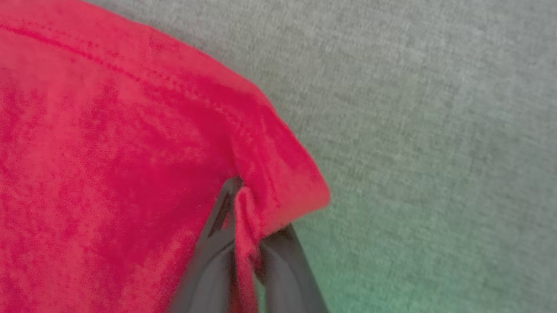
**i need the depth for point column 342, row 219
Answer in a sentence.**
Its depth is about 105 millimeters.

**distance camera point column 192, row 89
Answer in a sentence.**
It's roughly 94 millimeters from the lens.

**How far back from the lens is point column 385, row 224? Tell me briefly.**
About 106 millimeters from the camera.

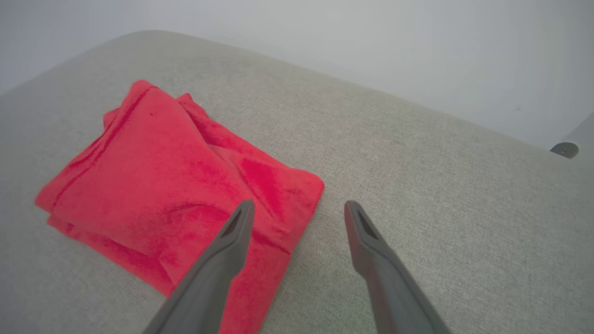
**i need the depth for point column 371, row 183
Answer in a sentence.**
Its depth is about 232 millimeters.

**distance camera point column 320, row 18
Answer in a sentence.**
It's roughly 489 millimeters from the lens.

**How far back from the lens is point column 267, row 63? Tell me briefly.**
About 405 millimeters from the camera.

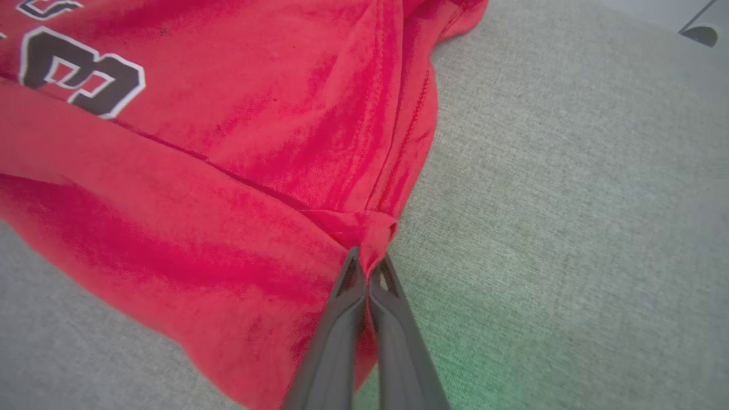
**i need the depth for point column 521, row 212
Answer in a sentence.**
Its depth is about 129 millimeters.

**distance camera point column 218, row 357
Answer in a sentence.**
It's roughly 102 millimeters from the lens.

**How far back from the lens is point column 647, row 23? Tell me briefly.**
About 185 millimeters from the camera.

